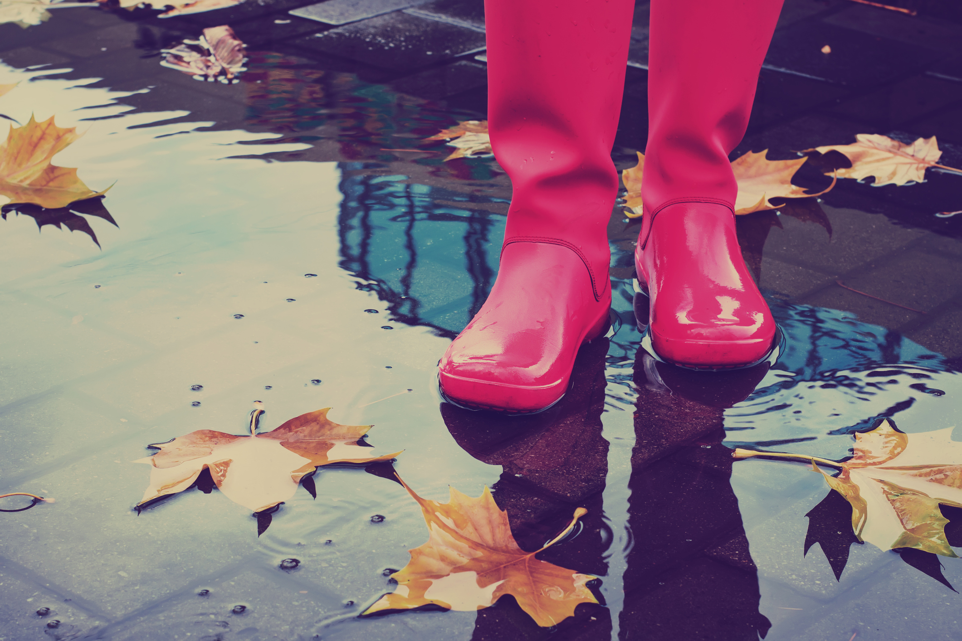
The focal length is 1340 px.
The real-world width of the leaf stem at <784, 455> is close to 0.3 centimeters.
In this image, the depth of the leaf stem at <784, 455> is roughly 91.9 centimeters.
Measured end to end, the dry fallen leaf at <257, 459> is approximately 17.9 centimeters.
